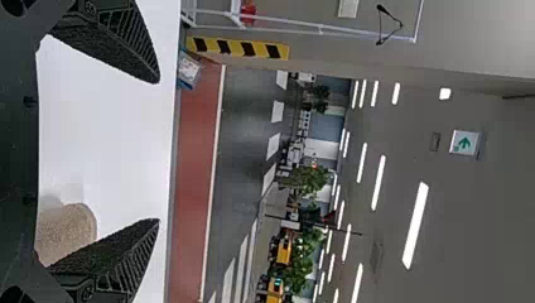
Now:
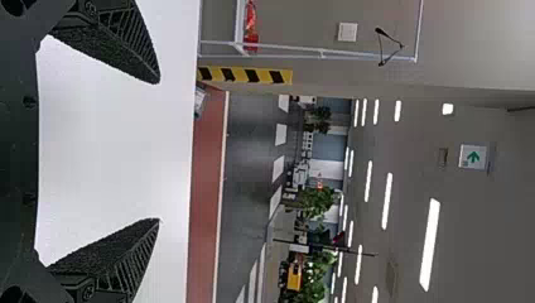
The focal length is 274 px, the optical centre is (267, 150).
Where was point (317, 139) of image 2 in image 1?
[314, 118]
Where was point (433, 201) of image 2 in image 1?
[422, 185]
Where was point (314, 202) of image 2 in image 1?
[307, 181]
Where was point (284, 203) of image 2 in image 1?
[277, 181]
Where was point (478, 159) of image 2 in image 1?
[469, 145]
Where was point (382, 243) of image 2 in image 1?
[371, 223]
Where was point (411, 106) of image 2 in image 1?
[410, 89]
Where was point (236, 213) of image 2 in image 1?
[229, 188]
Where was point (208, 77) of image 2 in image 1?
[204, 49]
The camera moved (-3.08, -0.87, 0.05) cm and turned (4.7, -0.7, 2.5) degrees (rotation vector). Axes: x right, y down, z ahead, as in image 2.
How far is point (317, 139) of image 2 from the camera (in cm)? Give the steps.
Match in image 1: (314, 118)
Lens distortion: small
Without the rotation = (314, 118) rotated by (-4.7, 0.7, -2.5) degrees = (316, 138)
Parallax in x = 316 − 317 = -1 px, too small to triangulate
Depth ≈ 1225.5 cm
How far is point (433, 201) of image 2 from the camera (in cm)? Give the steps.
Match in image 1: (422, 185)
Lens distortion: small
Without the rotation = (422, 185) rotated by (-4.7, 0.7, -2.5) degrees = (430, 201)
Parallax in x = 430 − 433 = -3 px, too small to triangulate
Depth ≈ 371.7 cm
